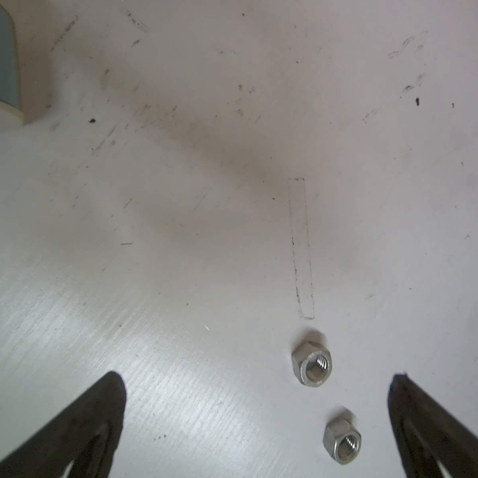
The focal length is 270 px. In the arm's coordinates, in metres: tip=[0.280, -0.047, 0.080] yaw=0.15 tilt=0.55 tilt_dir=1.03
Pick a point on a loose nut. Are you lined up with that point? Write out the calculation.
Loose nut: at (342, 440)
Going straight down, the gripper lands at: (211, 321)
Gap right in the picture ≈ 0.097 m
Gap up in the picture ≈ -0.097 m
Picture right, in the arm's axes = (cos(yaw), sin(yaw)) = (cos(0.15), sin(0.15)) = (0.989, 0.149)
Picture up, in the arm's axes = (-sin(yaw), cos(yaw)) = (-0.149, 0.989)
Move = gap right · picture right + gap up · picture up = 0.097 · (0.989, 0.149) + (-0.097) · (-0.149, 0.989) = (0.110, -0.081) m
Target = tip + move = (0.280, -0.047) + (0.110, -0.081) = (0.390, -0.128) m
Length of the move = √(0.110² + (-0.081)²) = 0.137 m
Lined up (within 0.02 m)? 0.137 ≥ 0.02, so no
